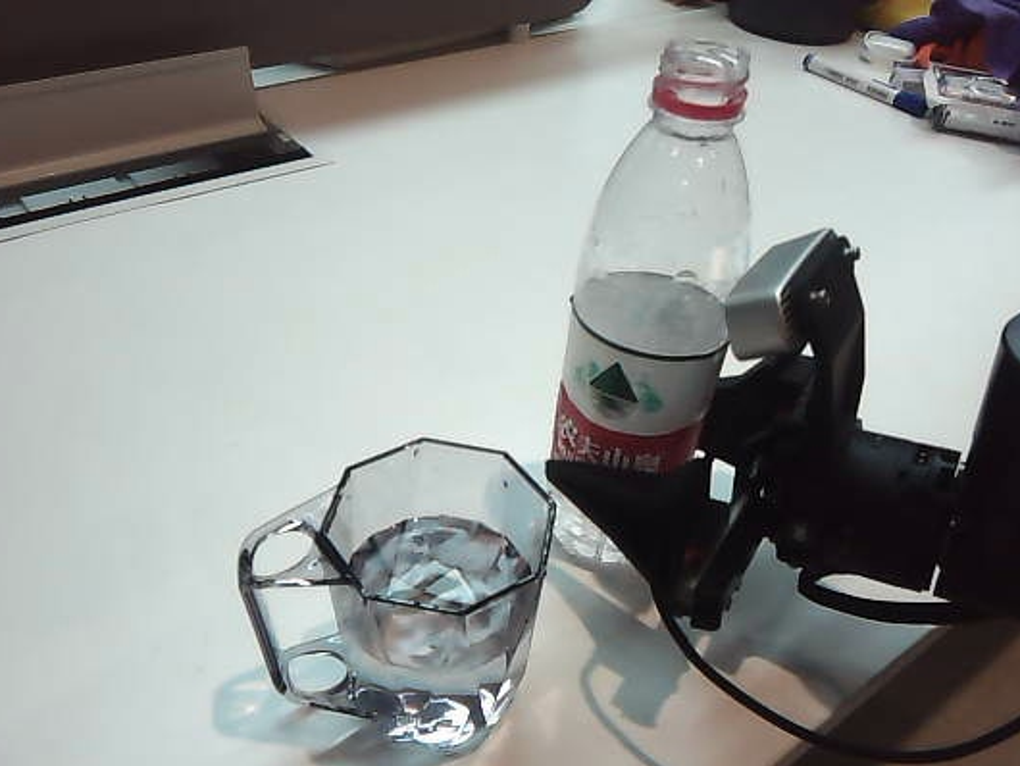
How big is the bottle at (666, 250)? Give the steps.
True size ~ 15.8 cm
Endpoints: (611, 465), (720, 46)
Size in the image = sqrt((720 - 611)**2 + (465 - 46)**2) = 433 px
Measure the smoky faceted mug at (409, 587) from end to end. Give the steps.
True size ~ 9.9 cm
Endpoints: (239, 552), (533, 613)
Size in the image = sqrt((533 - 239)**2 + (613 - 552)**2) = 300 px
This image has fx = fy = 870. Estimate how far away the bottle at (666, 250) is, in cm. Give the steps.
Depth = focal length * true size / size in the image = 870 * 15.8 / 433 = 31.7 cm
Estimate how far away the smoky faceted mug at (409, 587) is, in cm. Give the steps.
Depth = focal length * true size / size in the image = 870 * 9.9 / 300 = 28.7 cm
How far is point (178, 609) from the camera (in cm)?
38.0
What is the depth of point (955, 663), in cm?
126.5
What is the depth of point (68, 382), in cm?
48.1
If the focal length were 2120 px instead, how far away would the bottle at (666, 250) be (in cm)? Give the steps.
Depth = focal length * true size / size in the image = 2120 * 15.8 / 433 = 77.4 cm
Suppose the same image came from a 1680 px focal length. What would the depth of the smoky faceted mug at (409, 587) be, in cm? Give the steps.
Depth = focal length * true size / size in the image = 1680 * 9.9 / 300 = 55.4 cm
